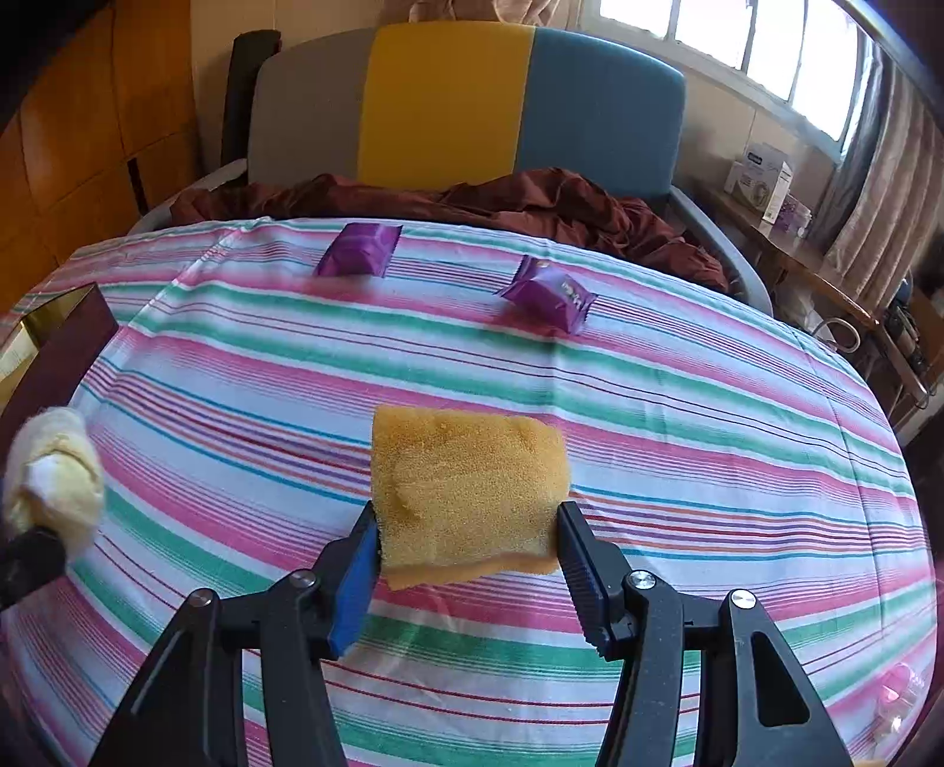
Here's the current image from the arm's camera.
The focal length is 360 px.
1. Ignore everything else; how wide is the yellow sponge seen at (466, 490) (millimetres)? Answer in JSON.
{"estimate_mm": 65}
